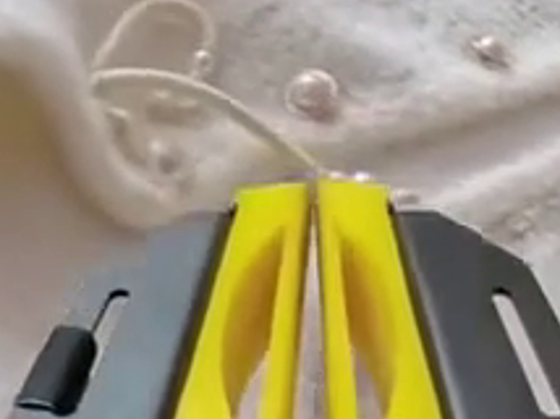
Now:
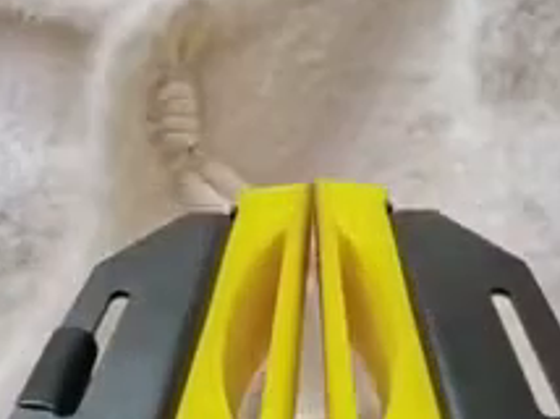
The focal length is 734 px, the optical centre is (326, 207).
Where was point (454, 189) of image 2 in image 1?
hidden
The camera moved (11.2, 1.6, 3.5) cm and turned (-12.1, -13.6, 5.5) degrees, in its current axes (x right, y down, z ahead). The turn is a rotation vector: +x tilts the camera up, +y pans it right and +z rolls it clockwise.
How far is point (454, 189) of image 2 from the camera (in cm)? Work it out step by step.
Match in image 1: hidden, so can't triangulate
Depth ≈ 23.7 cm
